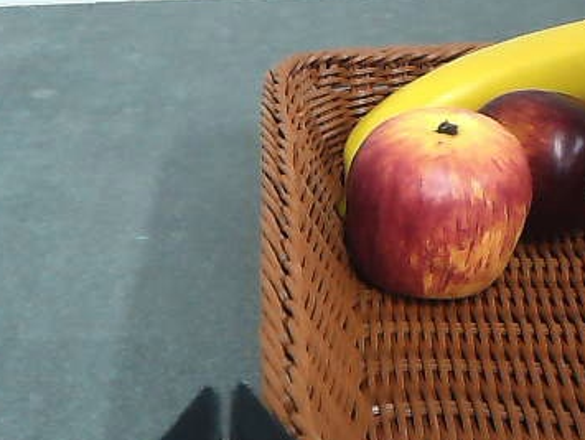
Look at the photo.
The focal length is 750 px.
Does the camera see point 114,399 at a greater distance than point 345,425? (Y/N)
=> Y
Tell me which of point 546,302 and point 325,300 sits nearer to the lens.
=> I'd say point 325,300.
How far is point 369,236 from where the picture was taken?
=> The camera is 297 mm from point 369,236.
Determine the distance from point 114,399 to point 325,300.
=> That's roughly 90 mm.
how far away is point 292,266 from the camera in this shot
=> The depth is 243 mm.
